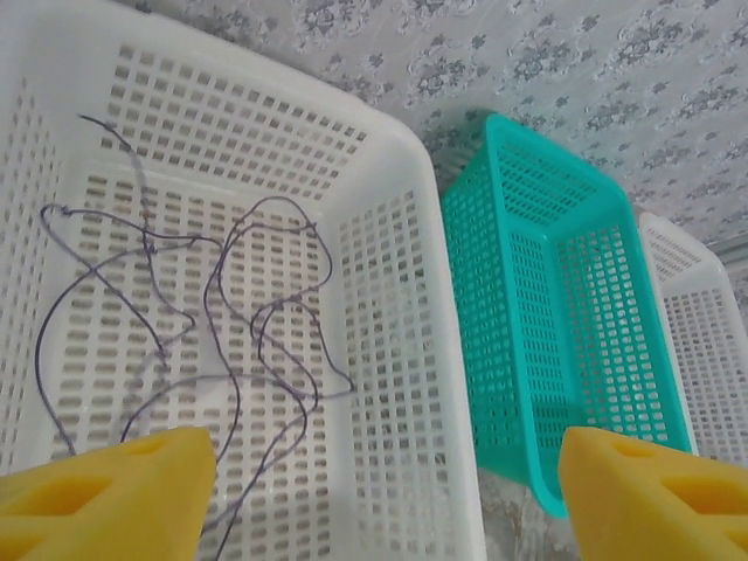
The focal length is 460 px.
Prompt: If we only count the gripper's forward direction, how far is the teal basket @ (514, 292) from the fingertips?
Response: 0.257 m

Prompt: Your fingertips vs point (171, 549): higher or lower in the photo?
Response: higher

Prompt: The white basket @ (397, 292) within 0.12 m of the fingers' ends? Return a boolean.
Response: false

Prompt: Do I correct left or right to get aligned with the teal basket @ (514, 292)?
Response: right

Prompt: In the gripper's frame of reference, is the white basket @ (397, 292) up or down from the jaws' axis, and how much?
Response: 0.081 m down

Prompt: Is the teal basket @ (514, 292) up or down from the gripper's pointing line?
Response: down

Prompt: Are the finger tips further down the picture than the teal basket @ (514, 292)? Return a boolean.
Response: true

